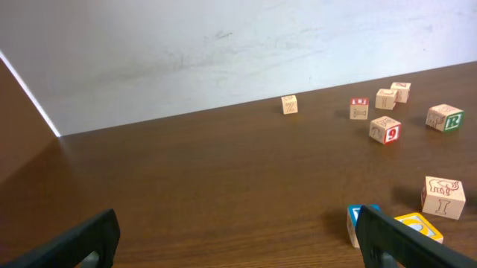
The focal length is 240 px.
**Could a small rightward step, from the camera's view, help line the gripper up with the elephant block at pixel x=443, y=196?**
yes

**If this photo were mirrored horizontally, on which side of the elephant block at pixel x=443, y=196 would the gripper appear, right or left?**
right

